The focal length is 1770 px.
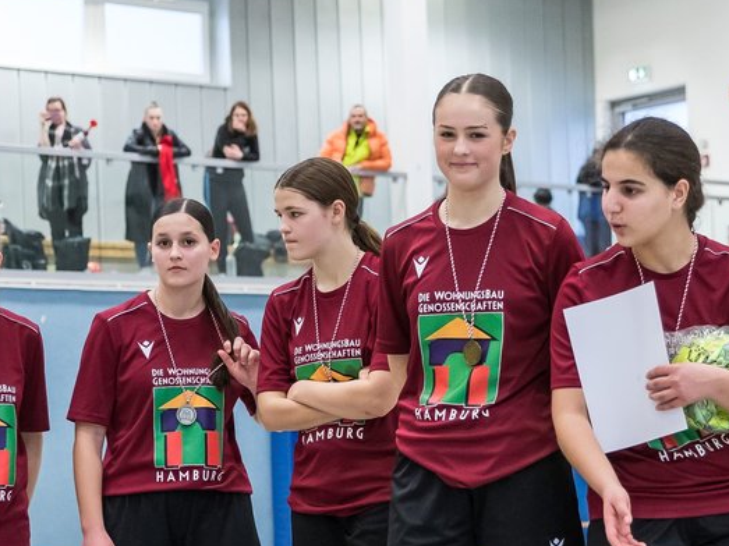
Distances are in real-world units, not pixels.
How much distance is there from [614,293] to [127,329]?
143 centimetres

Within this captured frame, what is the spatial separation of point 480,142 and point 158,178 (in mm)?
11715

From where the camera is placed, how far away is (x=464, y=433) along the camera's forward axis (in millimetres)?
3727

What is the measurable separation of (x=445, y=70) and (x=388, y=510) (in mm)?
17505

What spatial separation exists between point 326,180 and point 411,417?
726 mm

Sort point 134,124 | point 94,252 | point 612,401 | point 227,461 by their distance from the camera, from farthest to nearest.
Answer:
point 134,124 > point 94,252 > point 227,461 > point 612,401

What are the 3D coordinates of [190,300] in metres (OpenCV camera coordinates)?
(-0.45, 0.07, 4.55)

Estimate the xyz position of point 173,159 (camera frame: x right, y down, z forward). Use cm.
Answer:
(-164, -97, 1532)

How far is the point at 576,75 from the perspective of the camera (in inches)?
890

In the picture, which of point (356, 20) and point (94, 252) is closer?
point (94, 252)

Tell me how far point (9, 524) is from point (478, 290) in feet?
4.64

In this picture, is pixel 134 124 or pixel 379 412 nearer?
pixel 379 412

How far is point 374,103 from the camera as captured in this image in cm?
2122

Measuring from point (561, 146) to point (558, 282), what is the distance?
18.7 m

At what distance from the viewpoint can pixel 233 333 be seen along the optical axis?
14.8 ft

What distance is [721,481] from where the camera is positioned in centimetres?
347

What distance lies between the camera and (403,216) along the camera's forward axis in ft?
57.0

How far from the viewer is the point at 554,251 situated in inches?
151

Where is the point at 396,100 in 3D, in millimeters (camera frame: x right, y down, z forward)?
(317, -1682, 17507)

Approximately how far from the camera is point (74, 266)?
15.1m

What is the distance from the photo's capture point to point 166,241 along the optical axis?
4.45 meters

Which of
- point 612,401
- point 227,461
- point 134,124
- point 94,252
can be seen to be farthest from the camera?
point 134,124

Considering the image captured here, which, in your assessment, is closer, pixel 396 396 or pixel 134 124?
pixel 396 396
